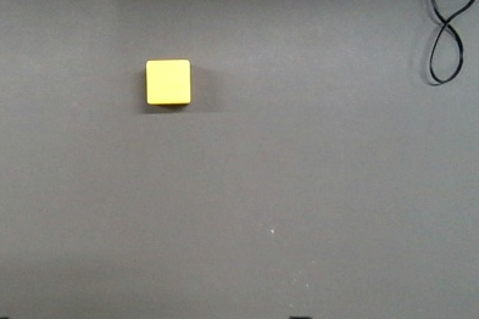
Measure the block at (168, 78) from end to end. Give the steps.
Actual size ~ 5.3 cm
Edges: (168, 60), (168, 106)
Size in the image = 106 - 60 = 46 px
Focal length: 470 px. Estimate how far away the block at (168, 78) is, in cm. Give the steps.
Distance from the camera = focal length * actual size / size in the image = 470 * 5.3 / 46 = 54.2 cm
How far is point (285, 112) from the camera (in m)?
0.591
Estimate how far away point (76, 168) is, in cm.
60.9
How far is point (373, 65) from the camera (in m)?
0.581
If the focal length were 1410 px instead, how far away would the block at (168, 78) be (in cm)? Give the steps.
Distance from the camera = focal length * actual size / size in the image = 1410 * 5.3 / 46 = 162.5 cm
